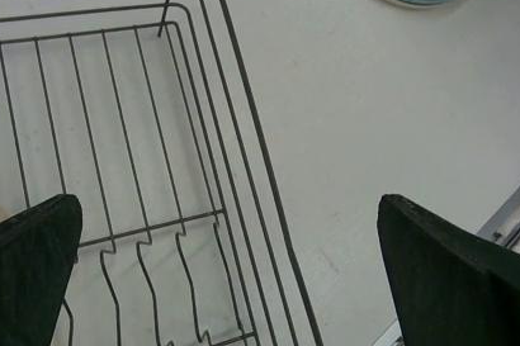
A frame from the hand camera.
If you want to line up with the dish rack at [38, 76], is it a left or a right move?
left
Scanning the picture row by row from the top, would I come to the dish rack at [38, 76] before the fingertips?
yes
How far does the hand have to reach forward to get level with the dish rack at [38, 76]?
approx. 253 mm
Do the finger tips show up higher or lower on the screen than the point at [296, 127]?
lower
